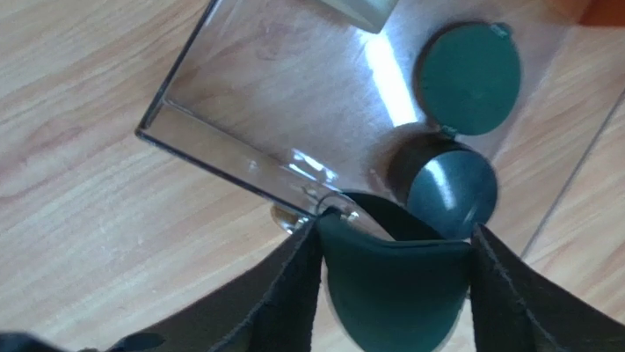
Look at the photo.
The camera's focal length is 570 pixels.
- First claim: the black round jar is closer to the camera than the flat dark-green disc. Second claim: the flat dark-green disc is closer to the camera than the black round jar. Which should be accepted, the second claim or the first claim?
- the second claim
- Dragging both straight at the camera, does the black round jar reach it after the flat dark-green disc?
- yes
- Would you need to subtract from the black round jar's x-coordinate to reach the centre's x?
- yes
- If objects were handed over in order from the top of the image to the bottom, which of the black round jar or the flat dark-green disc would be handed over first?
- the black round jar
